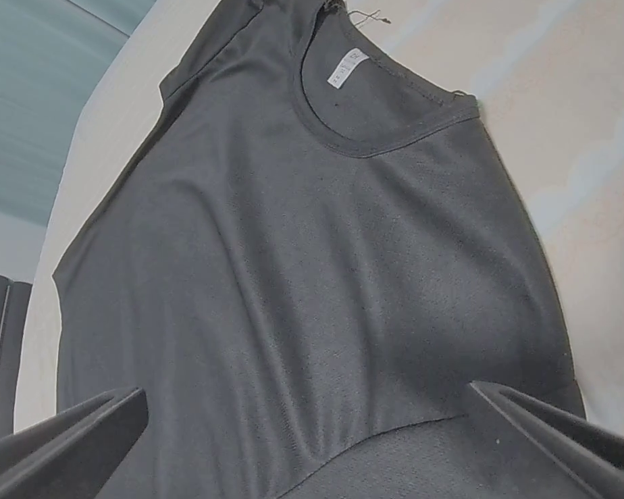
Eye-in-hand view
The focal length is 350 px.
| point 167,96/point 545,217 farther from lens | Point 167,96 |
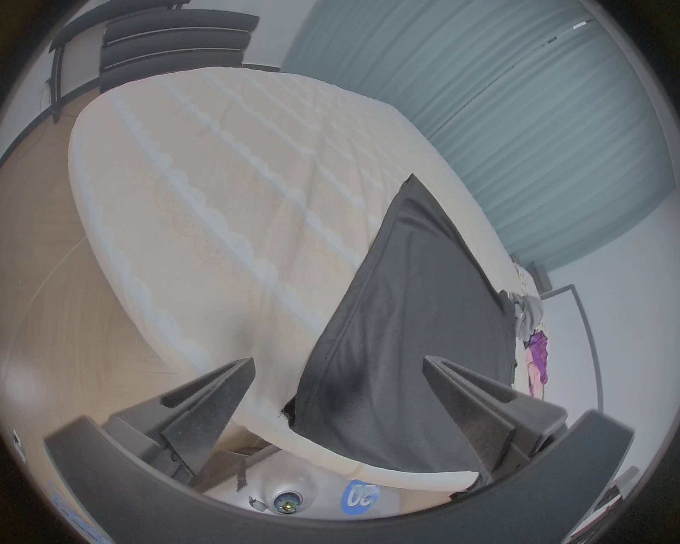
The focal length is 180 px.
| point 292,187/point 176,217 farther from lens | Point 292,187 |
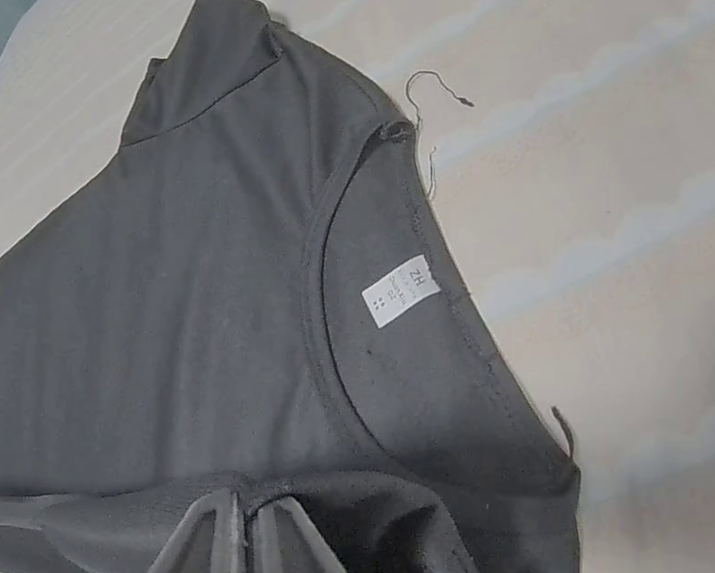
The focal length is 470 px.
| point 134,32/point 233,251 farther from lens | Point 134,32 |
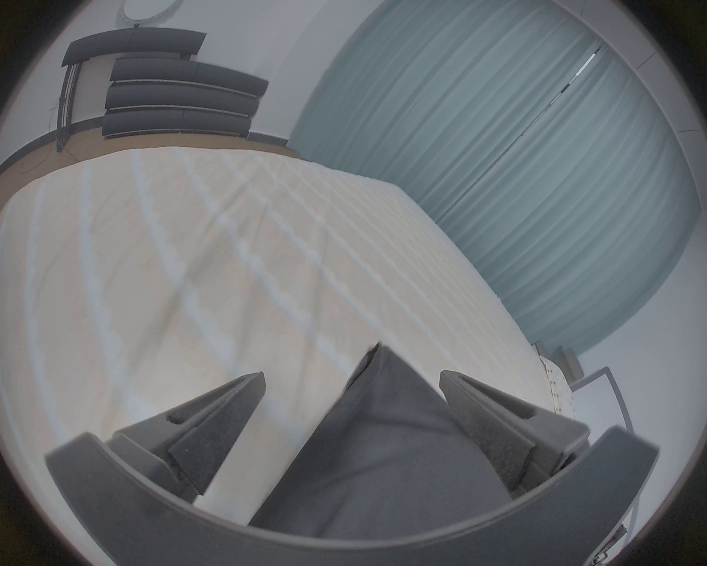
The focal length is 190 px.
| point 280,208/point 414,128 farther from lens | Point 414,128 |
